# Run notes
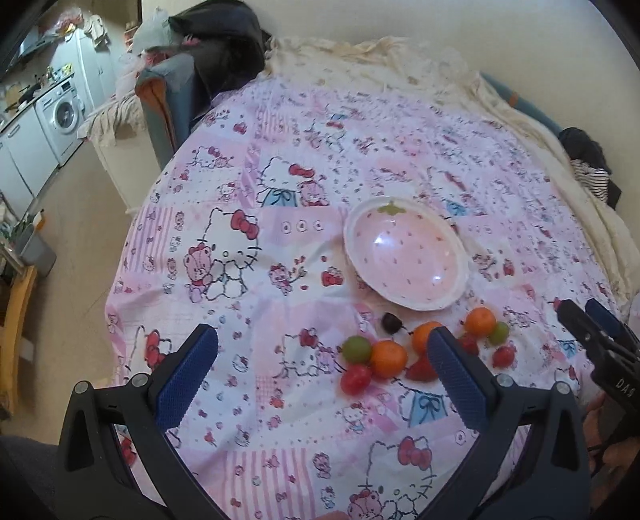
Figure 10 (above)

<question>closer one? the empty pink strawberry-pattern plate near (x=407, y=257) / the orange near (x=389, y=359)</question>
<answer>orange</answer>
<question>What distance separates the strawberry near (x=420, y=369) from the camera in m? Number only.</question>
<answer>0.232</answer>
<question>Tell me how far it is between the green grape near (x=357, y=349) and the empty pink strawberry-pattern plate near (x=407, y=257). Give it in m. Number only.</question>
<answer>0.170</answer>
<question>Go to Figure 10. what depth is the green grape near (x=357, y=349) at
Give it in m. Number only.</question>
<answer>0.244</answer>
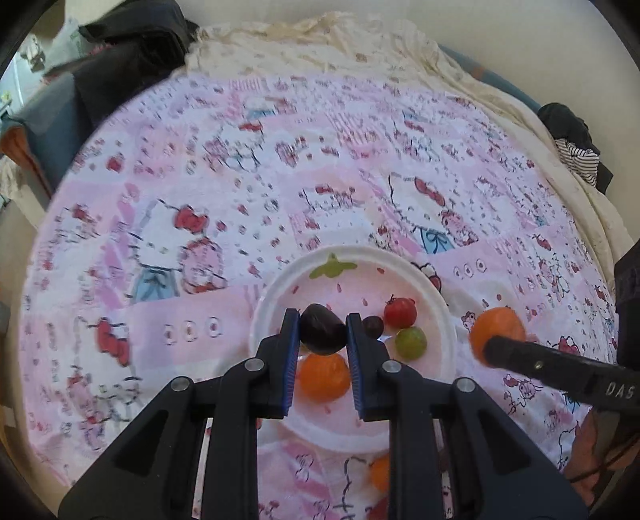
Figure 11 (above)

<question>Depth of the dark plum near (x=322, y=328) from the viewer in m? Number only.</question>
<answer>0.111</answer>
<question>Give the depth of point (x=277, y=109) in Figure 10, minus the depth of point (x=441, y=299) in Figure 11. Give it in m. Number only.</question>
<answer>0.280</answer>
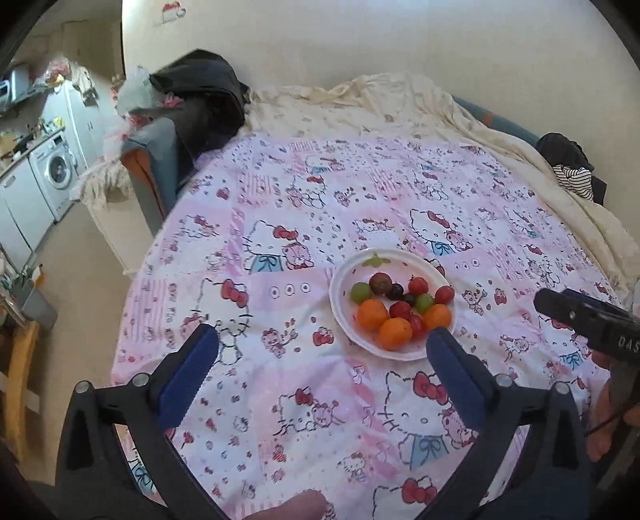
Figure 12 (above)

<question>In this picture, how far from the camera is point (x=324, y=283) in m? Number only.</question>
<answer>0.362</answer>
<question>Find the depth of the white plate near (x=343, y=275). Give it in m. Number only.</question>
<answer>0.369</answer>
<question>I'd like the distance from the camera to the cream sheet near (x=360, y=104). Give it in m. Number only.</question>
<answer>1.184</answer>
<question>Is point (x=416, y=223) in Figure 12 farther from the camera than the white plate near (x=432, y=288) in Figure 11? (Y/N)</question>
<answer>Y</answer>
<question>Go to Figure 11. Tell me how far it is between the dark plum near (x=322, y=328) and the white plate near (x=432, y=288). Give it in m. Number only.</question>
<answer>0.178</answer>
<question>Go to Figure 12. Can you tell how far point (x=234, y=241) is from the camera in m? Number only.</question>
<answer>0.392</answer>
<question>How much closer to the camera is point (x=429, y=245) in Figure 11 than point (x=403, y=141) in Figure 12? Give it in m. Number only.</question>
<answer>0.584</answer>
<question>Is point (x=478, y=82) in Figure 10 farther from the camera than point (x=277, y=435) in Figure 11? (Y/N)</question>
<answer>Y</answer>
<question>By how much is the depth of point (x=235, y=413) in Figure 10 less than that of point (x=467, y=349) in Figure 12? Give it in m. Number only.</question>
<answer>0.099</answer>
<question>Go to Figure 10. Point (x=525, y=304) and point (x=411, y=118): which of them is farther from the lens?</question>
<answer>point (x=411, y=118)</answer>
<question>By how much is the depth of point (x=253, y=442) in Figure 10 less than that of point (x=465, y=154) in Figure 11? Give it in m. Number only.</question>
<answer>0.247</answer>
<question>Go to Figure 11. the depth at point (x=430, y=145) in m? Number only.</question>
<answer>0.414</answer>
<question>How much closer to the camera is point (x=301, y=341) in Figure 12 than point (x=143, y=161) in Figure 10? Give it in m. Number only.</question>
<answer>0.305</answer>
